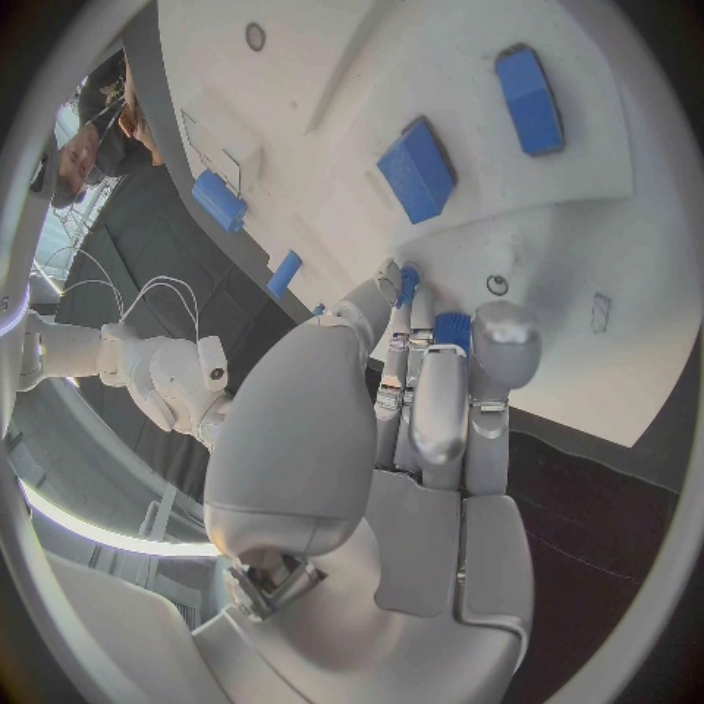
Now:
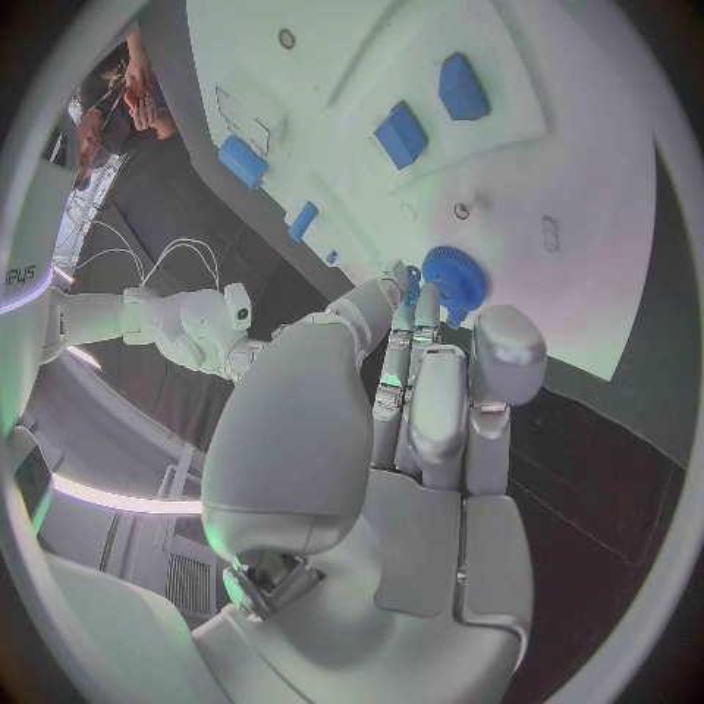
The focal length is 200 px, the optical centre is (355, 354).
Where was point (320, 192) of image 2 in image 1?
[304, 240]
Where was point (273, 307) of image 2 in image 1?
[258, 349]
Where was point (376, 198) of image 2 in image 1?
[373, 253]
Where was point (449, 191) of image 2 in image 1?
[476, 252]
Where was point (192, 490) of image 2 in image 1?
[175, 529]
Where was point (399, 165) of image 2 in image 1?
[415, 216]
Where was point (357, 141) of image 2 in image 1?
[351, 178]
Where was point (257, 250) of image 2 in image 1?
[245, 288]
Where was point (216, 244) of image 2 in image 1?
[204, 279]
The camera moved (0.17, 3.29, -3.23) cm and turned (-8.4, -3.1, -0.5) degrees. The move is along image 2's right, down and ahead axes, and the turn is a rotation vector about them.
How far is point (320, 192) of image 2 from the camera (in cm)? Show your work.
Same point in image 1: (304, 240)
Lens distortion: too large to triangulate
Depth ≈ 18.7 cm
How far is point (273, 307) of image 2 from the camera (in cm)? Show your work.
Same point in image 1: (258, 349)
Lens distortion: too large to triangulate
Depth ≈ 124.3 cm
